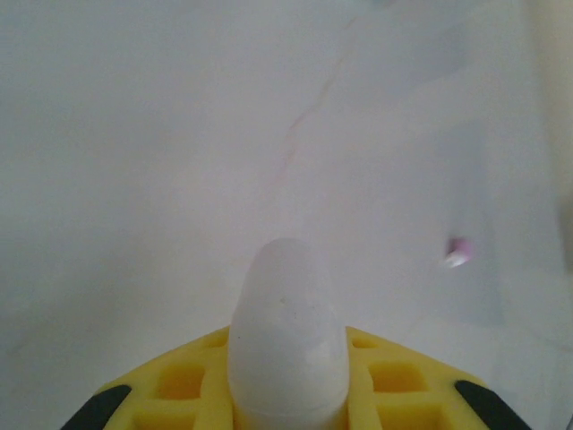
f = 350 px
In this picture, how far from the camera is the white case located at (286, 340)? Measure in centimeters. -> ~6.1 cm.
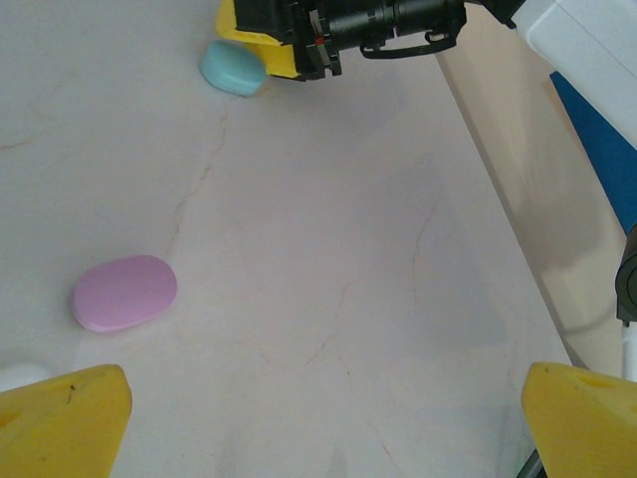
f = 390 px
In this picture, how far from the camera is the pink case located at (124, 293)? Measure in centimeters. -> ~23.2 cm.
